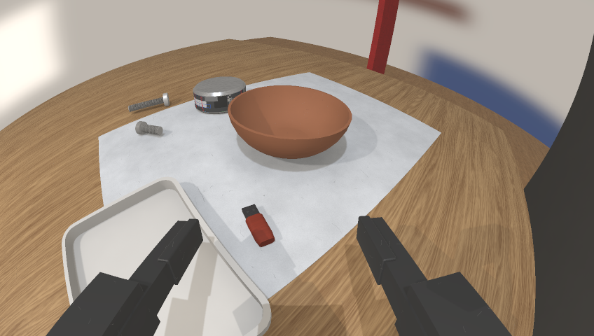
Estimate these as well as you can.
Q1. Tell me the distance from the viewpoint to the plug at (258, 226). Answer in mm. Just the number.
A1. 168

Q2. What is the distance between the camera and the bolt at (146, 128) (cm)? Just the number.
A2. 25.7

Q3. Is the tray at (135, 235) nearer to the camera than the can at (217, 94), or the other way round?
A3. tray

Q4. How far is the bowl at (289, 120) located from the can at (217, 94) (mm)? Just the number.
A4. 111

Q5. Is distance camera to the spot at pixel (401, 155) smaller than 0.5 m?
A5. Yes.

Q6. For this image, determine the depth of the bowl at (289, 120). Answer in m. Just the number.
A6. 0.301

